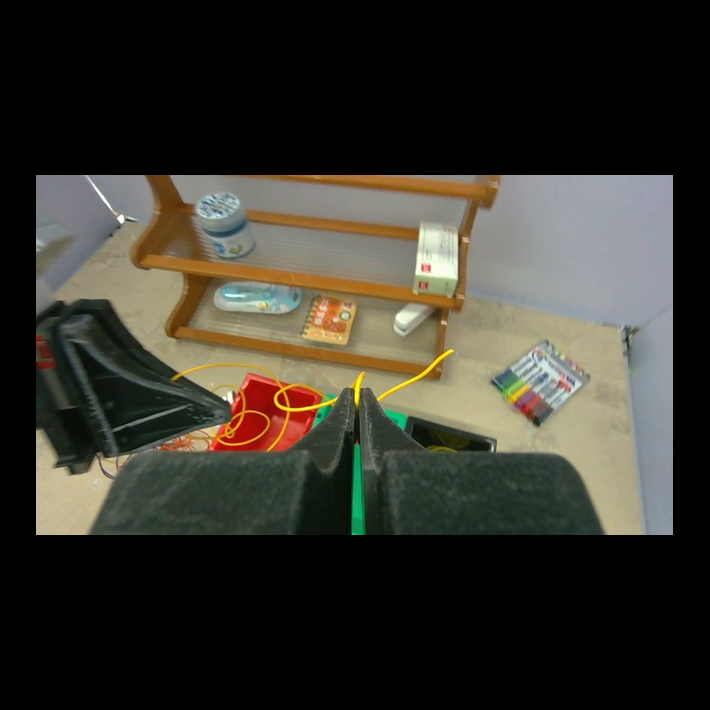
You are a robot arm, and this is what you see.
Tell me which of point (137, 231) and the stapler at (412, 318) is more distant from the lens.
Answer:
Point (137, 231) sits farther back.
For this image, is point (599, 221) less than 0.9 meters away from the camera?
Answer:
Yes.
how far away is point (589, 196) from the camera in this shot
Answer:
I'd say 0.445 meters.
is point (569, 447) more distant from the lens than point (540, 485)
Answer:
Yes.
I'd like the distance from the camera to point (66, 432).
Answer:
Point (66, 432) sits about 0.198 meters away.
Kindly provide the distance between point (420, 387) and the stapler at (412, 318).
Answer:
~0.118 meters
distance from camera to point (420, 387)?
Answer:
It's roughly 0.553 meters from the lens.
